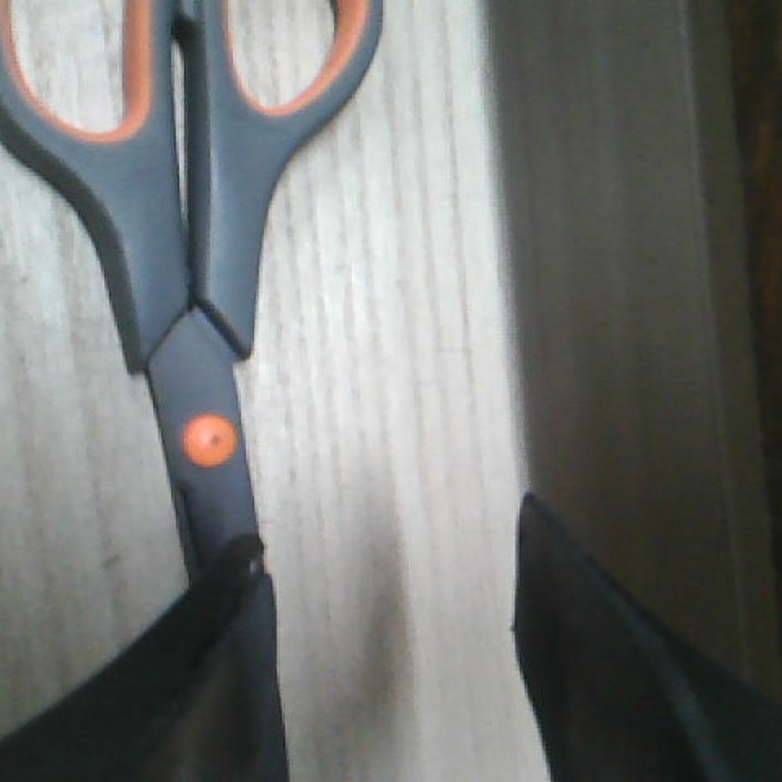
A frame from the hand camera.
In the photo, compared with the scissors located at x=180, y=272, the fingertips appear lower.
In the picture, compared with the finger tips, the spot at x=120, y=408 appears higher.
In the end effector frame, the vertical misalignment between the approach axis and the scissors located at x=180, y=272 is 38 millimetres up.
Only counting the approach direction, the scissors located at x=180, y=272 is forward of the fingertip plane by 40 millimetres.
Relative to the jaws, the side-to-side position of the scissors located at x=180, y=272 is 39 millimetres left.
